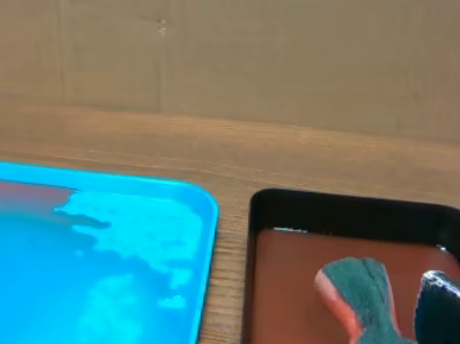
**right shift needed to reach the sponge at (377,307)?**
yes

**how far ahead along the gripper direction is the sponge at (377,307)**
15.3 cm

